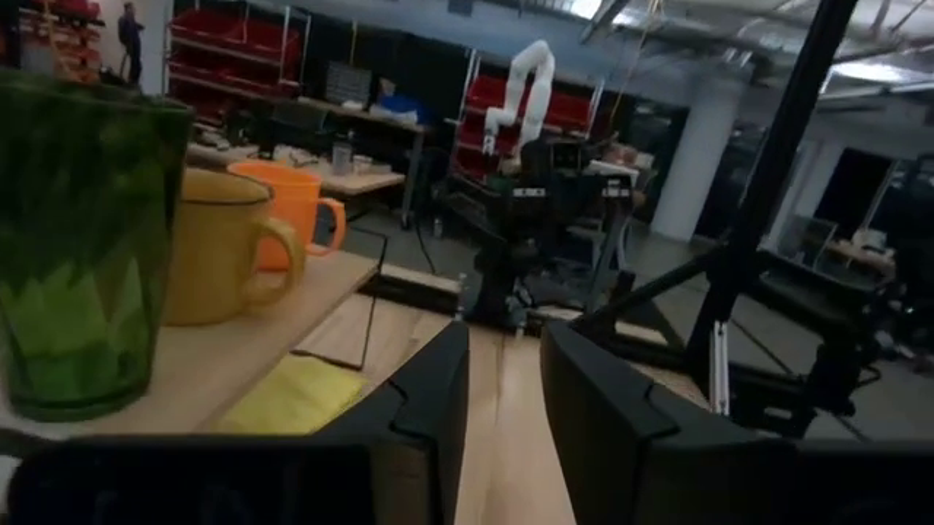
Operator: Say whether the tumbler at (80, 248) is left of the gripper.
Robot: yes
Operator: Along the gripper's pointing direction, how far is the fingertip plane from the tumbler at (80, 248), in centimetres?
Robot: 9.8 centimetres
